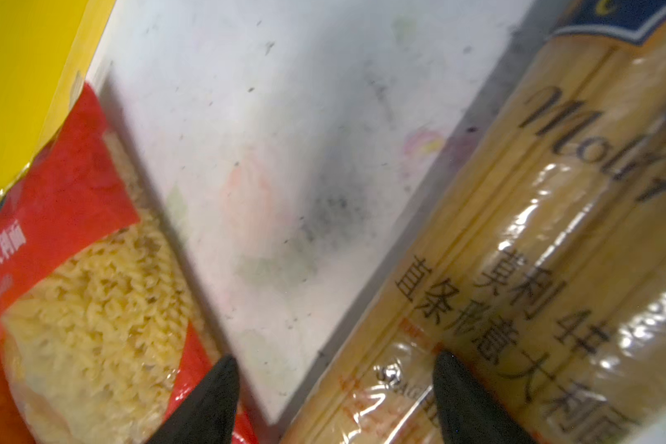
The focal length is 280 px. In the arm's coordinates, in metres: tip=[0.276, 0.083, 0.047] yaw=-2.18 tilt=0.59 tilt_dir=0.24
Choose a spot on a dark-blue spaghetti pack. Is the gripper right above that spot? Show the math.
Dark-blue spaghetti pack: pixel (550, 227)
Where the gripper would land: (363, 317)
Error right in the picture ≈ 0.059 m
Error up in the picture ≈ 0.047 m
Picture right, in the arm's axes = (cos(yaw), sin(yaw)) = (cos(-2.18), sin(-2.18)) = (-0.572, -0.820)
Picture up, in the arm's axes = (-sin(yaw), cos(yaw)) = (0.820, -0.572)
Move = error right * picture right + error up * picture up = 0.059 * (-0.572, -0.820) + 0.047 * (0.820, -0.572) = (0.005, -0.075) m
Target = tip + move = (0.276, 0.083) + (0.005, -0.075) = (0.281, 0.008) m
Distance to move = sqrt(0.005^2 + (-0.075)^2) = 0.075 m
Lined up (within 0.02 m)? 0.075 >= 0.02, so no
